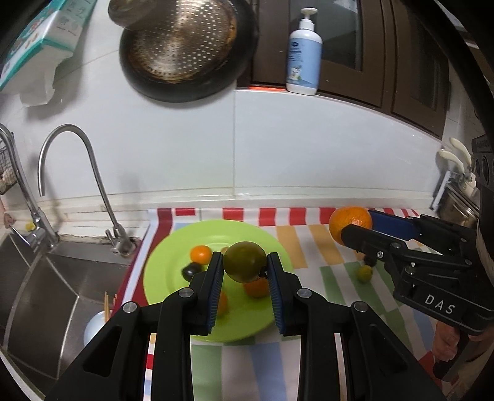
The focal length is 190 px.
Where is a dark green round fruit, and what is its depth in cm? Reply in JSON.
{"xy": [243, 262], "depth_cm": 10.9}
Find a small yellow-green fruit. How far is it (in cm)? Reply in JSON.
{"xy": [364, 272], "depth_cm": 24.3}
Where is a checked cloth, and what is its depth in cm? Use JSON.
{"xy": [296, 243], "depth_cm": 32.9}
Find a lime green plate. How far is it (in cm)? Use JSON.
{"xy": [166, 271], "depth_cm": 25.4}
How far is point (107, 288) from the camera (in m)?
0.242
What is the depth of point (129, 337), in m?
0.047
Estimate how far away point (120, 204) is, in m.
0.345
